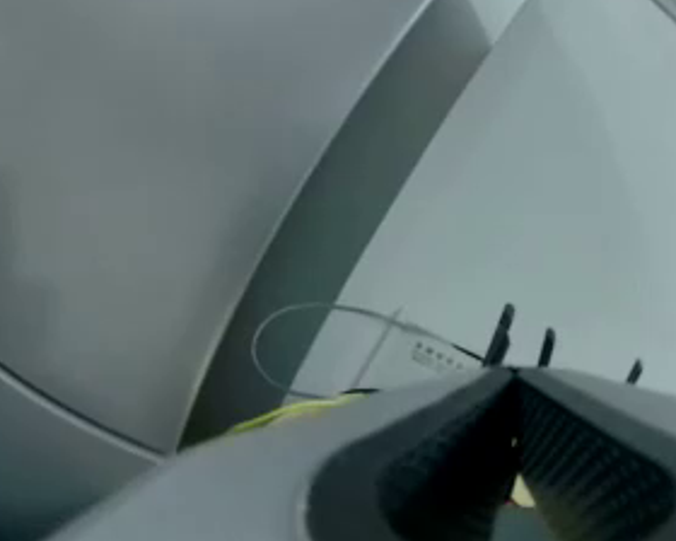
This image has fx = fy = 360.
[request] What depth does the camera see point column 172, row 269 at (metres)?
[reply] 0.254 metres
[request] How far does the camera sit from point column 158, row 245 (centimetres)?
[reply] 24.8 centimetres
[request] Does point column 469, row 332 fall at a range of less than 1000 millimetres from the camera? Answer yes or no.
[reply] Yes
